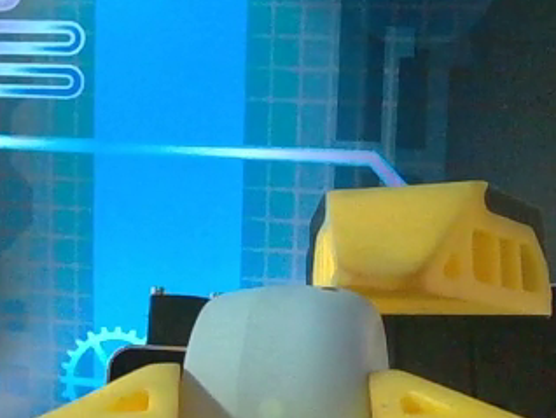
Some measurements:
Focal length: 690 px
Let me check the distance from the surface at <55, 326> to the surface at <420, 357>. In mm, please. approx. 793mm
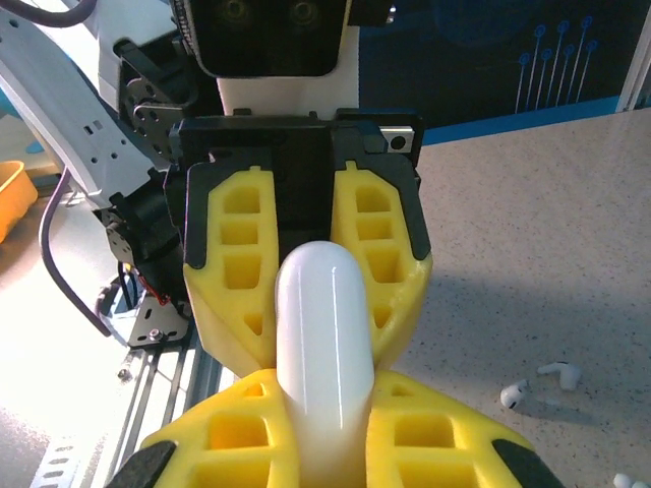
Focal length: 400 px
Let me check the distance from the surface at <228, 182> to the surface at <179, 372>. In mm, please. approx. 347mm
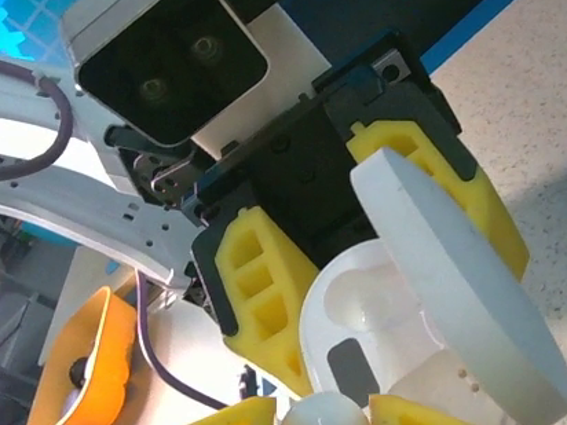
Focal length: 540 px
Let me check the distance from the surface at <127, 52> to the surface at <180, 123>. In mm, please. approx. 28mm
